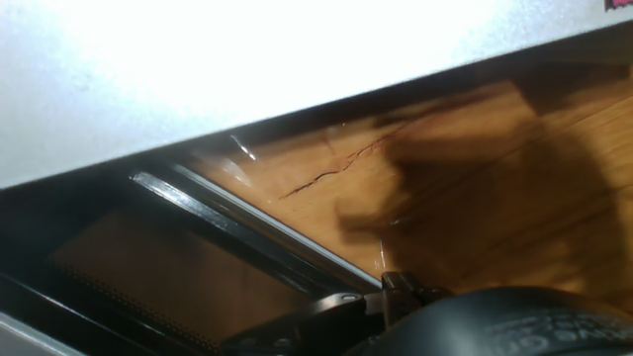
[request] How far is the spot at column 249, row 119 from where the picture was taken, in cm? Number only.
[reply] 16.8
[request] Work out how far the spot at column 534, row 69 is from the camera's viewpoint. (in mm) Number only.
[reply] 414
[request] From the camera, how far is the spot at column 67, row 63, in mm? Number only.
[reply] 168
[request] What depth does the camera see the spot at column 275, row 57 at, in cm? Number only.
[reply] 16.4
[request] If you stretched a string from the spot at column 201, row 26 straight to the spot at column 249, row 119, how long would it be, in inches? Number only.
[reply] 1.5
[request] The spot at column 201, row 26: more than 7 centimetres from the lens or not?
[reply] Yep
